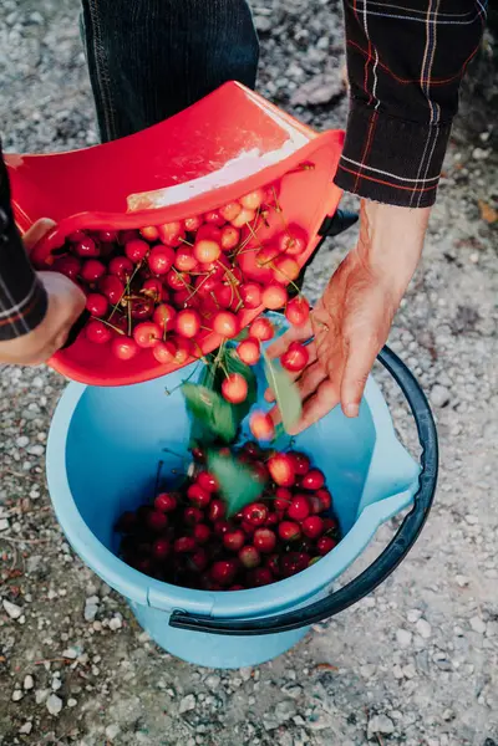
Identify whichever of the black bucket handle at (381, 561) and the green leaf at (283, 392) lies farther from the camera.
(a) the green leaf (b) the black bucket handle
(a) the green leaf
